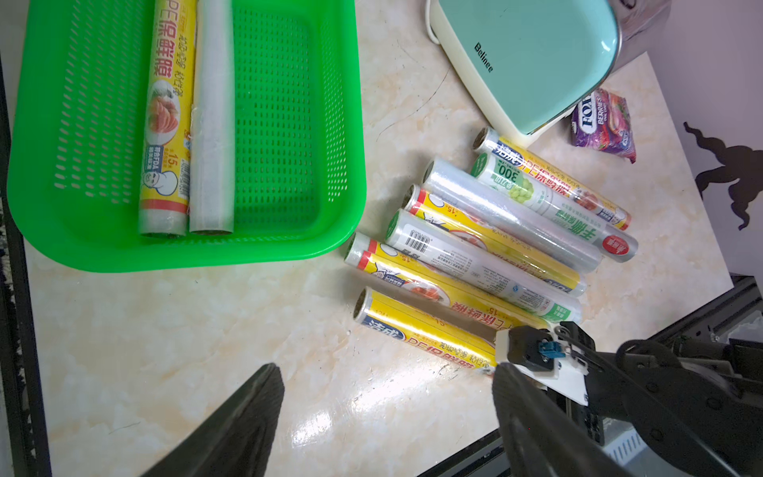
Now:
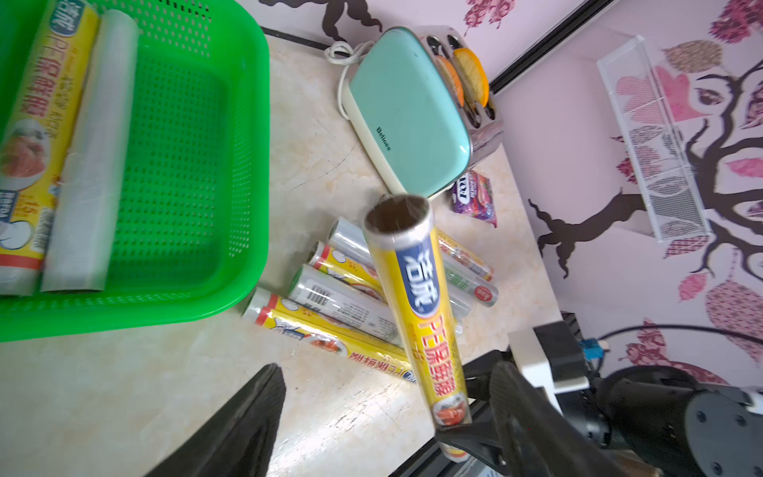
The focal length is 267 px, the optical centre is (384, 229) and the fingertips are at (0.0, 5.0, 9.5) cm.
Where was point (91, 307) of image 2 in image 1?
[225, 245]
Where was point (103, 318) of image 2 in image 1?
[233, 254]
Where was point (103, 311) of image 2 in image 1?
[233, 248]
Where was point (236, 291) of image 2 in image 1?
[338, 233]
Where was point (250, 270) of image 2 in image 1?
[349, 214]
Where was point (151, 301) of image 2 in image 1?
[269, 241]
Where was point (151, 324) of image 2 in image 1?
[269, 260]
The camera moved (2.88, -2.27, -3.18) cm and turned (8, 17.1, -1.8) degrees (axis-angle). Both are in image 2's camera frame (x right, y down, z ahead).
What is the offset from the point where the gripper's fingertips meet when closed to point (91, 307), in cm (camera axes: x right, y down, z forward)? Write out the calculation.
Same point in image 1: (225, 245)
Lens distortion: small, but non-square pixels can throw off triangulation
Depth: about 20.8 cm
Right of the camera: about -23.0 cm
Down from the camera: about 5.8 cm
Offset = (right, down, depth) - fingertips = (-23.0, 5.8, 20.8) - (0.0, 5.0, 9.5) = (-23.0, 0.8, 11.3) cm
Between the fingers? no
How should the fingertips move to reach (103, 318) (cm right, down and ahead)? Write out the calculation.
Same point in image 1: (233, 254)
Lens distortion: small, but non-square pixels can throw off triangulation
Depth: about 20.6 cm
Right of the camera: about -21.8 cm
Down from the camera: about 6.5 cm
Offset = (right, down, depth) - fingertips = (-21.8, 6.5, 20.6) - (0.0, 5.0, 9.5) = (-21.8, 1.5, 11.1) cm
Between the fingers? no
